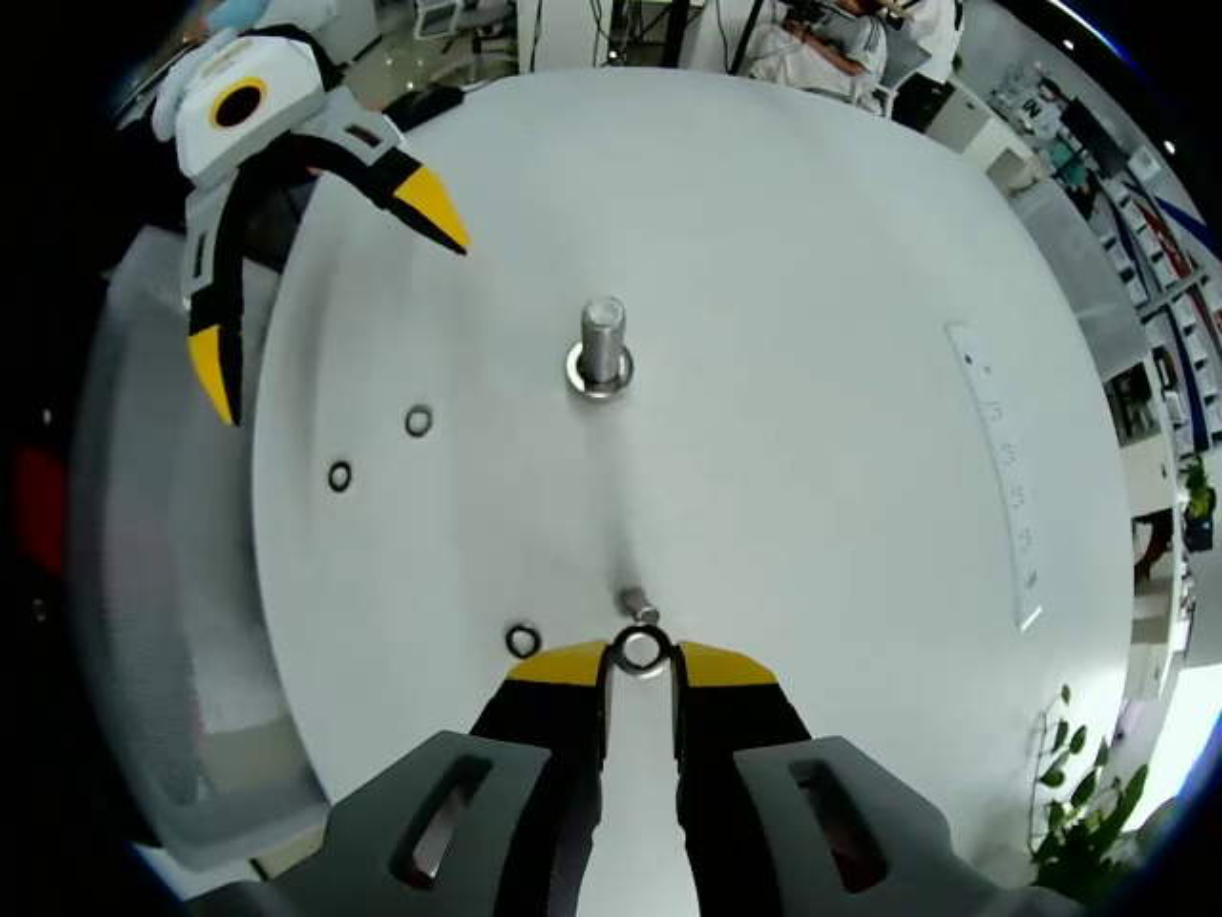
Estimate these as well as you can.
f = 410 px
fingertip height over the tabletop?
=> The drop is 0.072 meters.
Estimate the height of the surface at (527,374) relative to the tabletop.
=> Its height is 0.000 meters.
